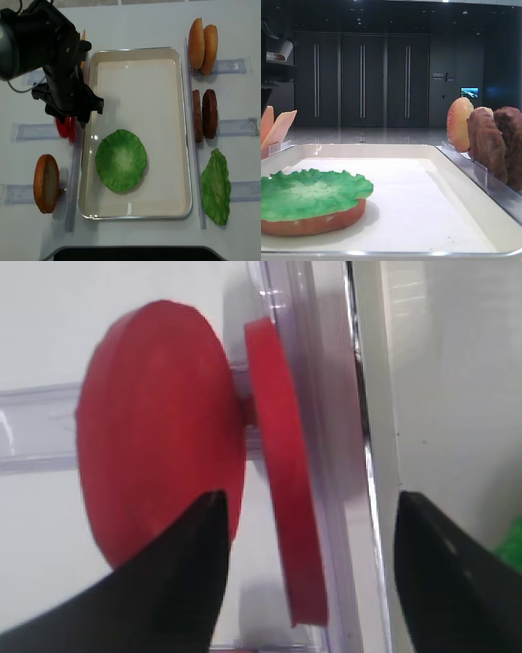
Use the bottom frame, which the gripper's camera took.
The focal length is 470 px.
Question: Okay, and how long is the thinner slice at column 283, row 480? Use a full sentence.
Answer: The maximum extent of the thinner slice at column 283, row 480 is roughly 7.5 cm.

Question: Say the depth of the wider slice at column 158, row 452. Use a full sentence.
Answer: The distance between the lens and the wider slice at column 158, row 452 is 11.3 cm.

Question: How far does the camera sit from the thinner slice at column 283, row 480? Use a full sentence.
Answer: The distance from the camera to the thinner slice at column 283, row 480 is 9.7 cm.

